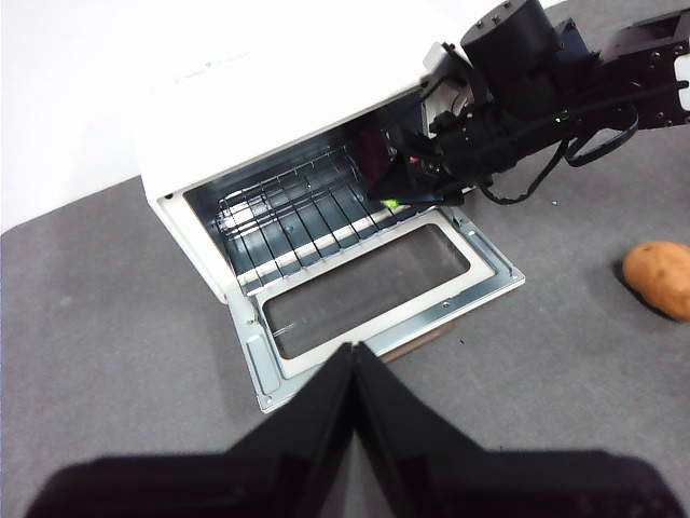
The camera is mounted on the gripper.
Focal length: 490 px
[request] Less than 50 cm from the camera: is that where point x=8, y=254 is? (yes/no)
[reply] No.
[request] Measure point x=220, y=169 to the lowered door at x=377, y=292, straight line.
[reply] 23 cm.
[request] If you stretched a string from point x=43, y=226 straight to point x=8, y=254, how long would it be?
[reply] 7 cm.
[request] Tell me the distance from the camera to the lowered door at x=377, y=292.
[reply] 58 cm.
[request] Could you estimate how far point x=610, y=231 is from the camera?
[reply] 56 cm.
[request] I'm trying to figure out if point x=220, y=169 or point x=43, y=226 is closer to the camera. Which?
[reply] Point x=220, y=169.
